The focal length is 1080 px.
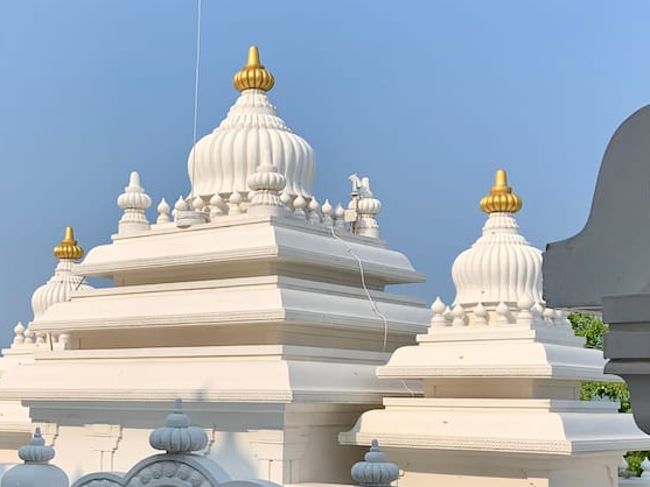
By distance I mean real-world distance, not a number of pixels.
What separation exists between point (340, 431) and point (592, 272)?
7.18 meters

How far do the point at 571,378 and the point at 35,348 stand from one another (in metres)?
7.03

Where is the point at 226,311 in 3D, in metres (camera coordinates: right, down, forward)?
(-0.86, 0.60, 9.37)

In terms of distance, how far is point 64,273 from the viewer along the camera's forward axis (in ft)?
47.8

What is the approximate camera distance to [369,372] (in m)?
9.75

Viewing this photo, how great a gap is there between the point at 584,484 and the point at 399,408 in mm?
1591

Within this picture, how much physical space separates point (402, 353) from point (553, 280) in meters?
6.94

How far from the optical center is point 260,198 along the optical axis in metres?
10.2

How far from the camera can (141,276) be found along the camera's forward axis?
10466 millimetres

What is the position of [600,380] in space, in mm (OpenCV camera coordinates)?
(2377, 1206, 9623)

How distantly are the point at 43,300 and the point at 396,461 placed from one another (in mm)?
7019

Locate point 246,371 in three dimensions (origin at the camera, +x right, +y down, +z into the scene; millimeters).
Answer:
(-653, 1066, 8943)

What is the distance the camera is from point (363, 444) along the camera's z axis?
914cm

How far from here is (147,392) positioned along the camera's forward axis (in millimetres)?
9260

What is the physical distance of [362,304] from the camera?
10.4 meters

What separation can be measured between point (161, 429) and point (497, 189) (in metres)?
5.20

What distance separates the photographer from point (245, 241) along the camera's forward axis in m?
9.74

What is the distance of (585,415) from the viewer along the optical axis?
8750 mm
